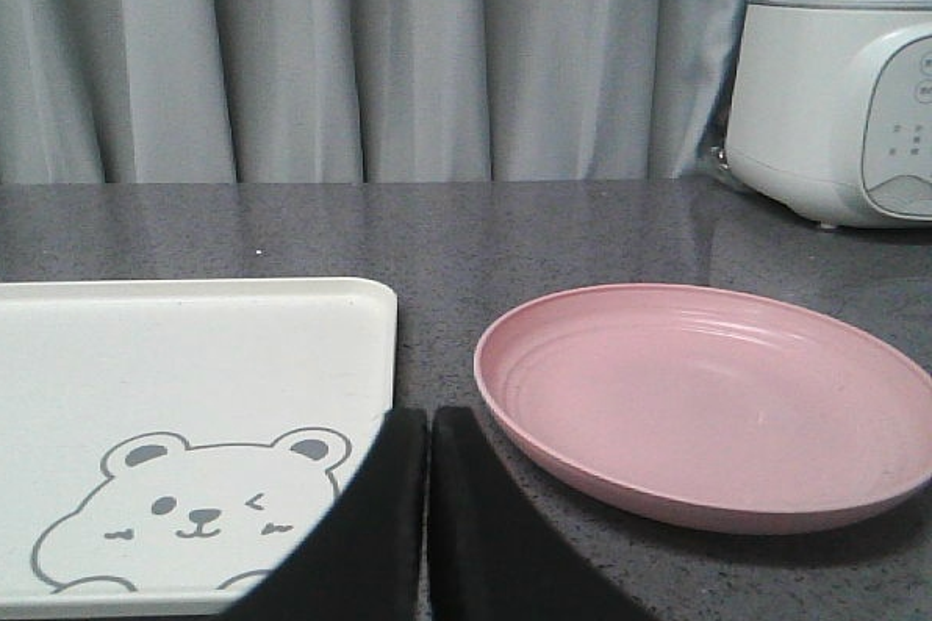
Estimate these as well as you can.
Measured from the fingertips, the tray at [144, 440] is 10.3 inches away.
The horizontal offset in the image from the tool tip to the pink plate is 5.1 inches to the right.
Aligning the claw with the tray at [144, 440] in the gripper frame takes 4.9 inches to the left and 4.8 inches down.
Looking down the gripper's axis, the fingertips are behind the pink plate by 8.3 inches.
